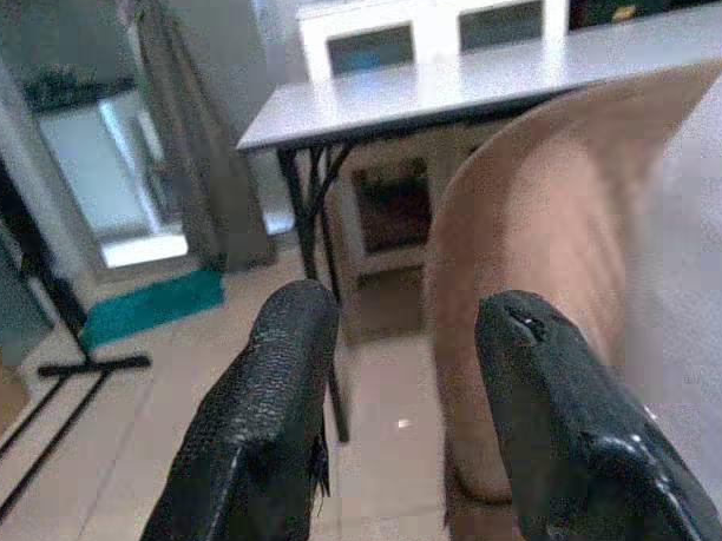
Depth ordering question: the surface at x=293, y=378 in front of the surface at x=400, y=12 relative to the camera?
Yes.
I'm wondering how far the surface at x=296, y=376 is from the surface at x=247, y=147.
They're about 28.1 inches apart.
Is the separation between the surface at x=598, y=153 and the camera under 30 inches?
Yes.
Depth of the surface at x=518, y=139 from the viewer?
Somewhere near 23.6 inches.
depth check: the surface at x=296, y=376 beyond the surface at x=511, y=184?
No.
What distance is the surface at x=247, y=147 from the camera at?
Maybe 28.8 inches.
